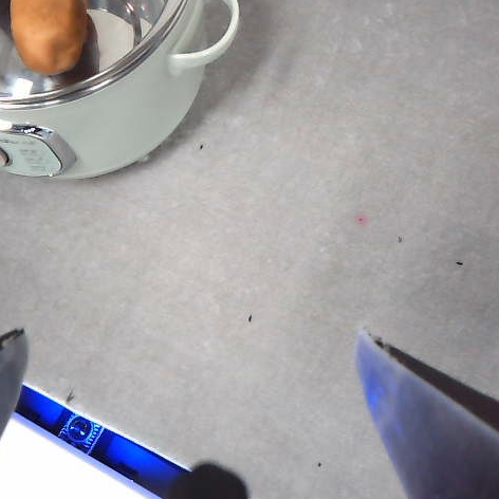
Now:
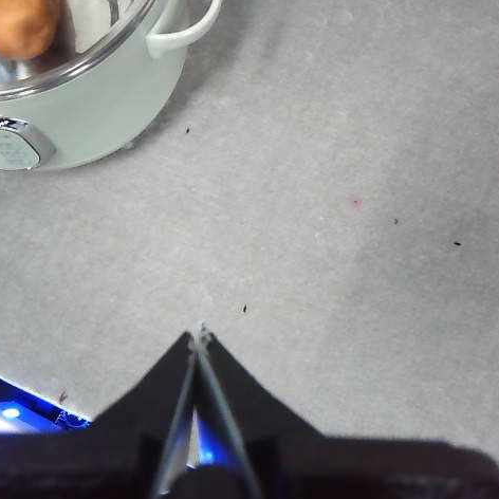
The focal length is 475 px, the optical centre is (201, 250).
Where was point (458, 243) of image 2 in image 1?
[460, 263]
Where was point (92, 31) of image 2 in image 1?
[116, 50]
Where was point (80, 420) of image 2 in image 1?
[85, 425]
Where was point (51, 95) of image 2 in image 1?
[76, 105]
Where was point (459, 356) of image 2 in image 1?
[459, 373]
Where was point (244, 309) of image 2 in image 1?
[249, 318]
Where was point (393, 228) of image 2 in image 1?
[397, 246]
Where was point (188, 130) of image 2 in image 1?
[202, 146]
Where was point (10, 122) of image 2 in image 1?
[36, 129]
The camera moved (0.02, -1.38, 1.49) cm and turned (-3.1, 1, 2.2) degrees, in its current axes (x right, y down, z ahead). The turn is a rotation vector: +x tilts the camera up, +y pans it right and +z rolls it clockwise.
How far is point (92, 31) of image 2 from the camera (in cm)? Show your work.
Same point in image 1: (116, 50)
Lens distortion: small
Corrected for the turn = (116, 50) rotated by (3.1, -1, -2.2) degrees = (97, 22)
Disparity in y = 22 − 31 = -9 px, too small to triangulate
Depth ≈ 38.4 cm
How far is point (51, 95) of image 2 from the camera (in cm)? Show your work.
Same point in image 1: (76, 105)
Lens distortion: small
Corrected for the turn = (76, 105) rotated by (3.1, -1, -2.2) degrees = (59, 81)
Disparity in y = 81 − 95 = -14 px
Pixels from centre = 81 − 250 = -169 px
Depth = (focal length × move down − pixels from centre × move ahead) / disparity = (475 × (-1.38) − (-169) × 1.49) / (-14) = (-655.5 − (-251.81)) / (-14) = -403.69 / (-14) = 28.8 cm
